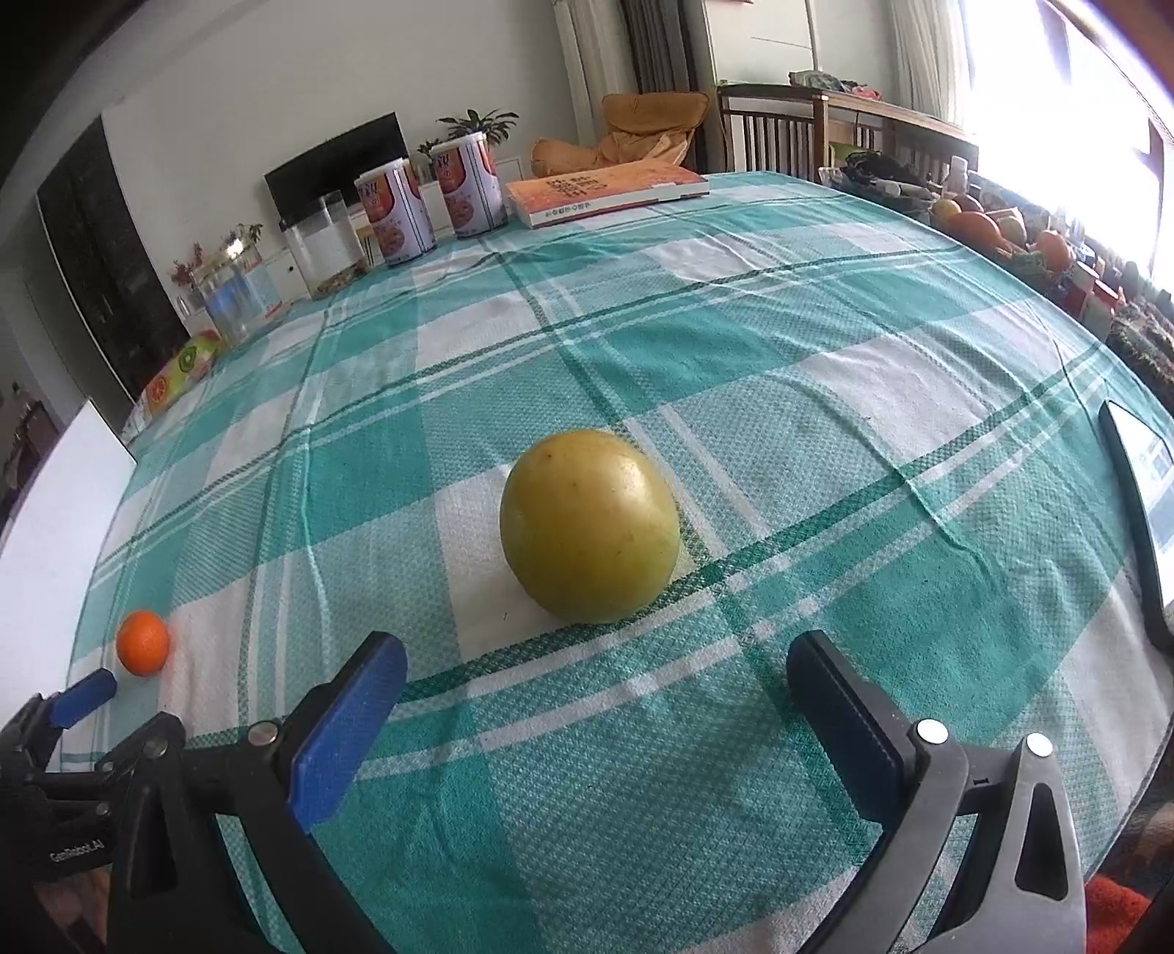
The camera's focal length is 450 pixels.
Operator: Planning a pinch grasp: is the yellow-green citrus fruit narrower than the 0.07m finger gap? Return JSON.
Robot: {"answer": true}
Operator: Tell me how far into the scene the yellow-green citrus fruit sits, measured from the camera. Answer in m. Return JSON.
Robot: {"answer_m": 0.100}
